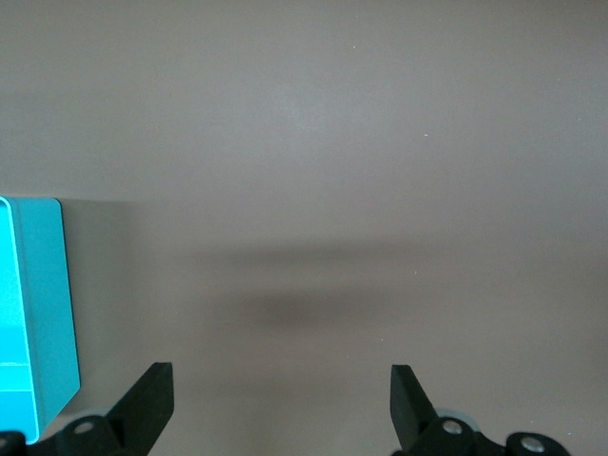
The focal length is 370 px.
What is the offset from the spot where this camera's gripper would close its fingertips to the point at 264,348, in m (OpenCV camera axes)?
(-0.055, 0.116, 0.400)

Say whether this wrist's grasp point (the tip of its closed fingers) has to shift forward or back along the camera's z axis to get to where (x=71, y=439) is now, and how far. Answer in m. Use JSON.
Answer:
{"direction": "back", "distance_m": 0.066}

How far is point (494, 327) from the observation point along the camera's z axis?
556mm

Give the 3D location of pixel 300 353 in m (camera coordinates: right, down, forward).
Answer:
(-0.010, 0.187, 0.565)

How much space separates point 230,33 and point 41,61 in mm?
260

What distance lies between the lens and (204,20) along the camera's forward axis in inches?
19.07

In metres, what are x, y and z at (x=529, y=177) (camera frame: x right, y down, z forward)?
(0.315, -0.078, 0.517)

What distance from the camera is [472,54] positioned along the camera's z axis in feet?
1.605

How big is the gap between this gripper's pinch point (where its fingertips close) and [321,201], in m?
0.377

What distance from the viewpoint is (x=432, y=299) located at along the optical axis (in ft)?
1.801

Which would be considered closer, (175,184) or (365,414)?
(175,184)

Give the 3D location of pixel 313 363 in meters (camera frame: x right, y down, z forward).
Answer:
(0.011, 0.203, 0.568)

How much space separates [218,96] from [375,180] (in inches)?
9.68

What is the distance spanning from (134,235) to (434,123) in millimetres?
455

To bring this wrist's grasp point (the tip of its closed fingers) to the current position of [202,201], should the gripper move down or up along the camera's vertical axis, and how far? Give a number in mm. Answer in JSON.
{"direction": "up", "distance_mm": 105}

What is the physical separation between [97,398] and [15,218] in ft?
1.040

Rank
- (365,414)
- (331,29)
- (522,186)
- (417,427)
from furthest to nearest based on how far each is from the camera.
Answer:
(365,414) → (522,186) → (331,29) → (417,427)

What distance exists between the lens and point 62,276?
0.529 meters

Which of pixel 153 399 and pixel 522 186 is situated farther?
pixel 522 186

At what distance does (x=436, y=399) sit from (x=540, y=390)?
0.163 m

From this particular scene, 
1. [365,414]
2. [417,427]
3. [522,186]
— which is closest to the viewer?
[417,427]

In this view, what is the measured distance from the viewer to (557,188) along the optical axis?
0.520 metres

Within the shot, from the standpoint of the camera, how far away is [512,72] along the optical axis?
49.3 centimetres

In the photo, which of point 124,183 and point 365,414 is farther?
point 365,414

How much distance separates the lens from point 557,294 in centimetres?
54.6

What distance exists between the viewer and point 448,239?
1.750 ft

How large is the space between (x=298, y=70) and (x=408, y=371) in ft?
1.475
